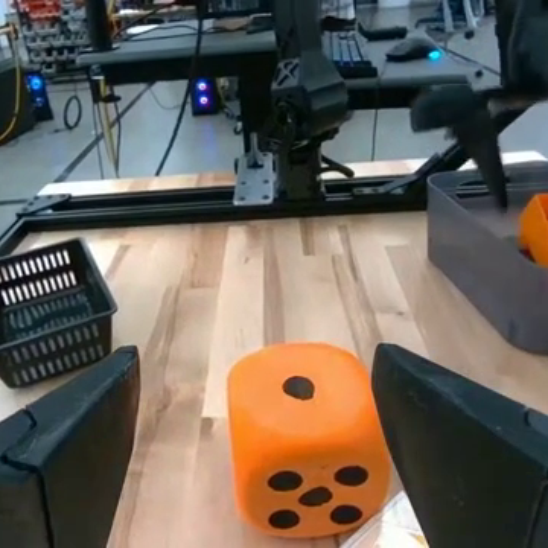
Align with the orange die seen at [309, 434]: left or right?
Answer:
Right
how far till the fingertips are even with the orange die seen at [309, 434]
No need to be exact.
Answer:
4 in
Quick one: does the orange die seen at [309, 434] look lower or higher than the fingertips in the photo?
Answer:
Lower
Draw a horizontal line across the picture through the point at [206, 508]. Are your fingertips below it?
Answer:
No
